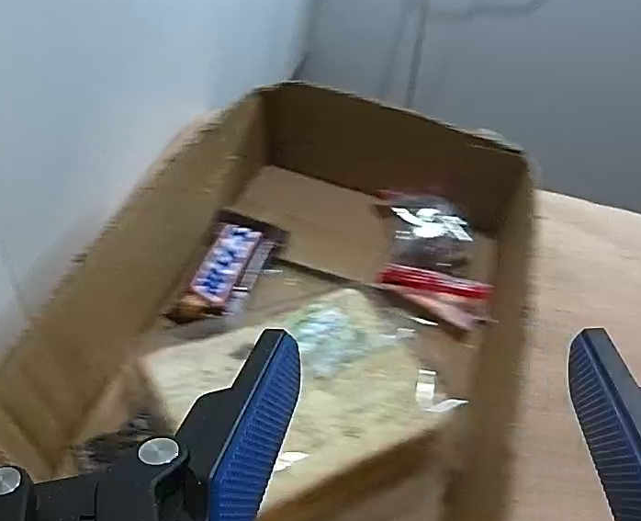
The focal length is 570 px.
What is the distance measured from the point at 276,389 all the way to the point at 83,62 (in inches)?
8.55

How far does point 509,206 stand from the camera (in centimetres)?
31.7

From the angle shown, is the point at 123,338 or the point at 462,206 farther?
the point at 462,206

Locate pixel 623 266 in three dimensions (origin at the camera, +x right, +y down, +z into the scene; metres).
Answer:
(0.196, 0.007, 0.331)

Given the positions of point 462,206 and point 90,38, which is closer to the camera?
point 90,38

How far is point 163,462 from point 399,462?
146mm

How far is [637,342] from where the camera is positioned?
0.287m

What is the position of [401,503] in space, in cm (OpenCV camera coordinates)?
(2.9, 9.9, 21.3)

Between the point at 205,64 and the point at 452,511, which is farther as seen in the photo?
the point at 205,64

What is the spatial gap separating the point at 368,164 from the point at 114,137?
6.07 inches

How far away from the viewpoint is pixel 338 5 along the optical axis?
726 millimetres

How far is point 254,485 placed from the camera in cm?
9.2

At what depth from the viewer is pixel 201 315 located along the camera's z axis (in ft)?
0.830

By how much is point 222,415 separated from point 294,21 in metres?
0.633

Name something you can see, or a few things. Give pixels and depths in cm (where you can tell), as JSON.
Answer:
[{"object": "blue chocolate bar", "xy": [230, 263], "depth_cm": 27.2}, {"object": "clear red-edged snack bag", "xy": [431, 251]}, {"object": "bread pack", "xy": [353, 391], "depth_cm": 20.7}]

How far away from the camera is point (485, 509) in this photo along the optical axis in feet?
0.561

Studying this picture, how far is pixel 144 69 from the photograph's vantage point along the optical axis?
1.057 ft

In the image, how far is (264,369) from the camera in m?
0.107
